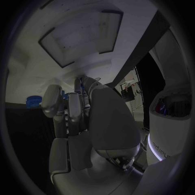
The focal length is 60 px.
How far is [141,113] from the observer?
2869 mm

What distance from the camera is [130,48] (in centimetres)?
7.9

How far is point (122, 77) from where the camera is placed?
25.1 cm

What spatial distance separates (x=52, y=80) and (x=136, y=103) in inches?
156.66

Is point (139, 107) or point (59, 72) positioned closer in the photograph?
point (59, 72)

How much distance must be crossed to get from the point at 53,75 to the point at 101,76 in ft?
0.385

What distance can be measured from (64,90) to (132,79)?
1818 mm

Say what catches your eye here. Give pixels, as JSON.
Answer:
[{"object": "board", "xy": [81, 36]}]

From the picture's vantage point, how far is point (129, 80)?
1.374 meters

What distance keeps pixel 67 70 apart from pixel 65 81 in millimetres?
33

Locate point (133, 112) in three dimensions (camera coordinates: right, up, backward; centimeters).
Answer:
(266.8, -87.5, -328.6)

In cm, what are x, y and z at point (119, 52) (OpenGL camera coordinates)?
(4.5, 6.9, -8.6)

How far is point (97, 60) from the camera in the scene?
9.4 cm

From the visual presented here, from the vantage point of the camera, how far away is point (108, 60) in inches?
4.02

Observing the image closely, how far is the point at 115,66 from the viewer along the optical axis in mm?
135

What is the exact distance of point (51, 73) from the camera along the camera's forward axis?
0.243 ft

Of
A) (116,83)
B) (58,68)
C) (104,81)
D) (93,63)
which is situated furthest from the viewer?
(116,83)

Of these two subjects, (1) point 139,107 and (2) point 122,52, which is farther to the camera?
(1) point 139,107
